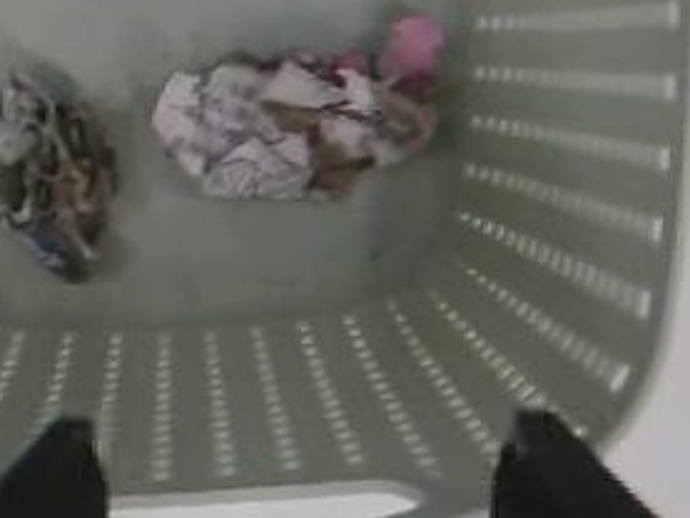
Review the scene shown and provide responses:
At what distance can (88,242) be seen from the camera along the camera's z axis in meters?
0.253

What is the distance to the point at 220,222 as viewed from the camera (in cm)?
26.6

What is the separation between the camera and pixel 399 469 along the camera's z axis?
20.1 centimetres

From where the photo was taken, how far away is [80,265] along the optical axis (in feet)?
0.836

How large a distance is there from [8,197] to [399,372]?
85 mm

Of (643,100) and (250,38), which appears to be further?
(250,38)

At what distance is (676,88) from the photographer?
18.7 cm

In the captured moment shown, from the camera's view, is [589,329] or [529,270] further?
[529,270]

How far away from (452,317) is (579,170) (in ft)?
0.158

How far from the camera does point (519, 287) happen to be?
0.231 meters

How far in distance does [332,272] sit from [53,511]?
6.94 inches

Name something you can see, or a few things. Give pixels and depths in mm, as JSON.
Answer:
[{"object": "pink sharpener", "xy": [412, 48], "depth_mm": 252}, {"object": "sage-green basket", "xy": [125, 392], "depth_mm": 236}]

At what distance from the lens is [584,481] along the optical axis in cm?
10.4

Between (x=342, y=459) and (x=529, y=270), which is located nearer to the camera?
(x=342, y=459)

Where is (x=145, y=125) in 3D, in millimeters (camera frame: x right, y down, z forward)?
(-43, -29, 261)

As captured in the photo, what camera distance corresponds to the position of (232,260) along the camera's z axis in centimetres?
26.8

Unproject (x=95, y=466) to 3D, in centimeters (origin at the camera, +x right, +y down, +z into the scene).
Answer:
(-2.2, 1.8, 10.7)

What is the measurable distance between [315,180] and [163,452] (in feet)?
0.250
